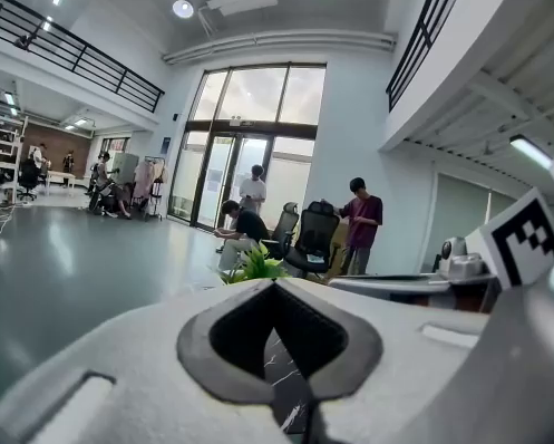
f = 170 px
Prompt: Say how far the surface at (178,80) is from the plant at pixel (252,268). (Unit: feet)
Response: About 20.0 ft

Prompt: Looking at this photo, what's the depth of the surface at (295,58) in feet?
Response: About 9.5 ft

Prompt: Is the surface at (350,49) or is the plant at pixel (252,268) the farther one from the camera?
Response: The surface at (350,49)

Prompt: how much further back is the surface at (178,80) compared to the surface at (120,221)
(Unit: feet)
Response: About 2.4 ft

Prompt: Depth of the surface at (147,238) from the viewer in feet?
Response: About 8.7 ft

Prompt: Find the distance between the surface at (120,221) and the surface at (191,97). (Unit: feet)
Response: About 12.2 ft

Prompt: I want to know how far the surface at (384,142) is from the camera. (Unit: feet)
Response: About 7.7 ft

